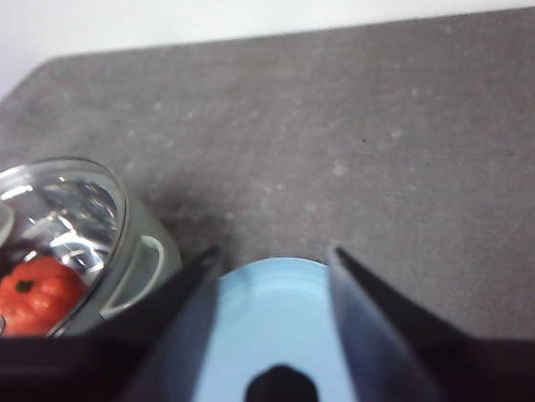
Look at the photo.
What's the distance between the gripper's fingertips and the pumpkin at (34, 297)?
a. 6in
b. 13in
b. 13in
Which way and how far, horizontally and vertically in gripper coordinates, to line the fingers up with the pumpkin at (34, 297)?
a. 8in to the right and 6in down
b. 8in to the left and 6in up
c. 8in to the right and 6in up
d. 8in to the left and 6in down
d. 8in to the left and 6in down
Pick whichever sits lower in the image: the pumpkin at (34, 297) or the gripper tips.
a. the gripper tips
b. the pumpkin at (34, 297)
b. the pumpkin at (34, 297)
